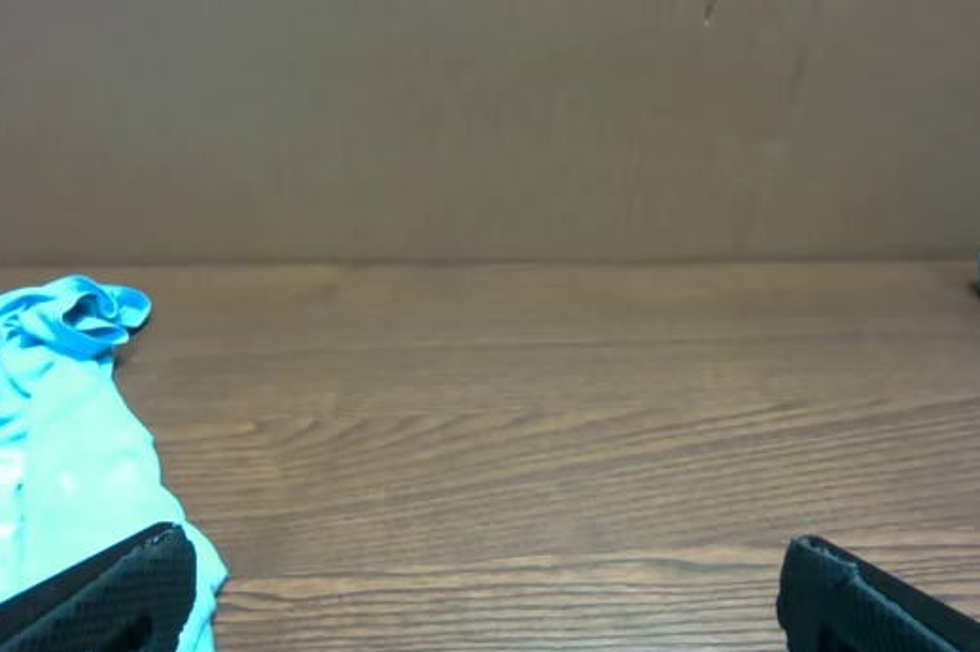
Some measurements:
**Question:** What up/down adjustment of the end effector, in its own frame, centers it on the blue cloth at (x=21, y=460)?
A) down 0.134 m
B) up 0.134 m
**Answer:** A

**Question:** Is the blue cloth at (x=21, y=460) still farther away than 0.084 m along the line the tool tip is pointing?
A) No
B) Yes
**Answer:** B

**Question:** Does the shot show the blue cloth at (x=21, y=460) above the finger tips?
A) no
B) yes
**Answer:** B

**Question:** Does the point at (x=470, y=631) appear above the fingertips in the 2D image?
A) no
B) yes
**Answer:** A

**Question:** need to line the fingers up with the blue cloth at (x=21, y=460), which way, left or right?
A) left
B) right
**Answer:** A

